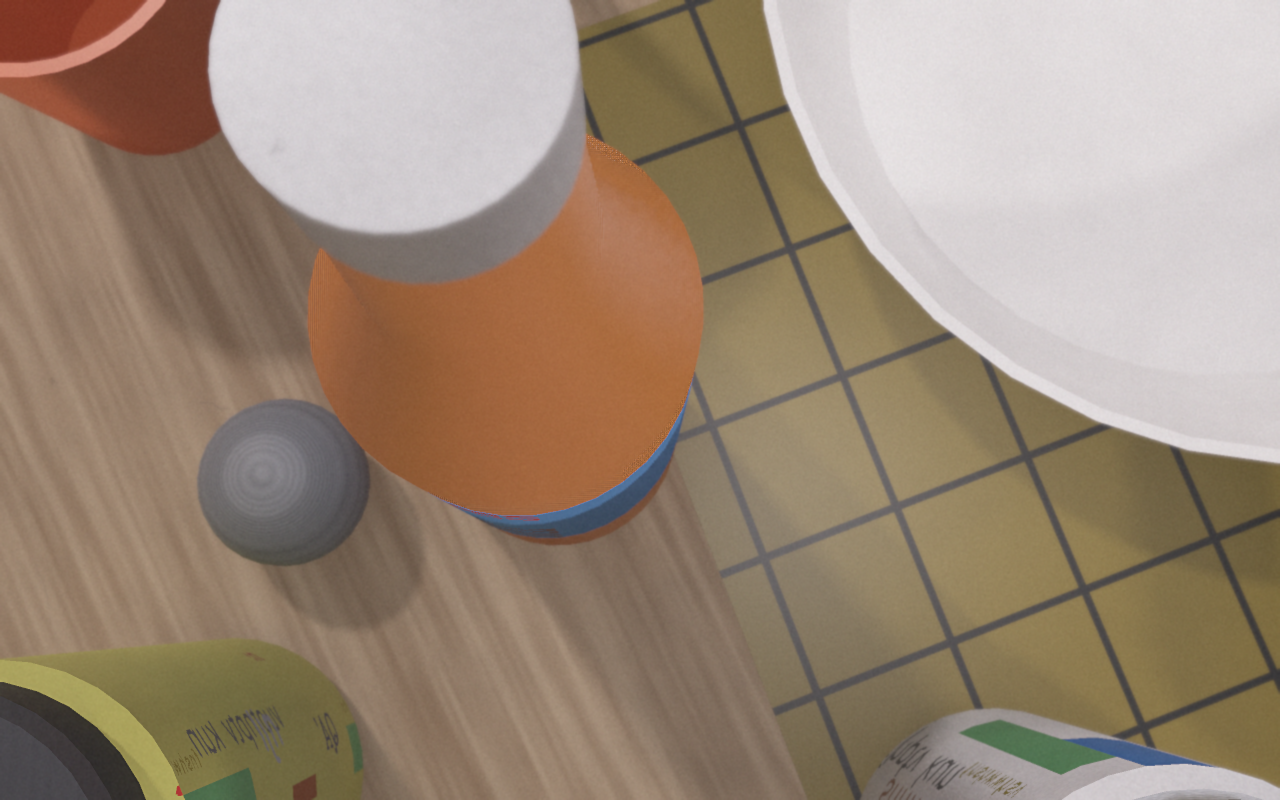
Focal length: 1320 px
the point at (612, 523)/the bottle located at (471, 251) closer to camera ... The bottle located at (471, 251)
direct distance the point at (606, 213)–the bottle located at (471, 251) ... 5 cm
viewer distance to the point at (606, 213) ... 16 cm
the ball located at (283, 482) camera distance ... 29 cm
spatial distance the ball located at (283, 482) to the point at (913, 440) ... 16 cm
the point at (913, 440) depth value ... 34 cm
